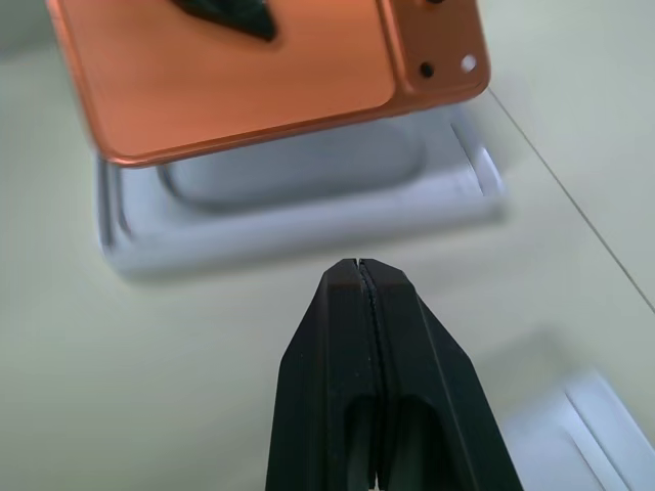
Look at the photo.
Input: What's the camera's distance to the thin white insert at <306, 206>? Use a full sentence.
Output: Along the camera's viewing axis, the thin white insert at <306, 206> is 0.202 metres out.
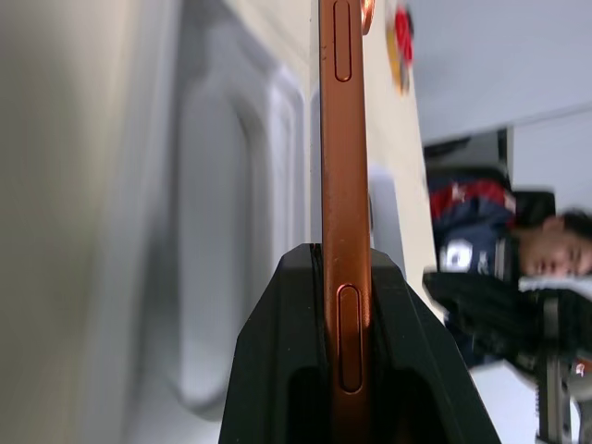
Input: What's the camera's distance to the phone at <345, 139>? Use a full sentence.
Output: Along the camera's viewing axis, the phone at <345, 139> is 0.073 metres out.
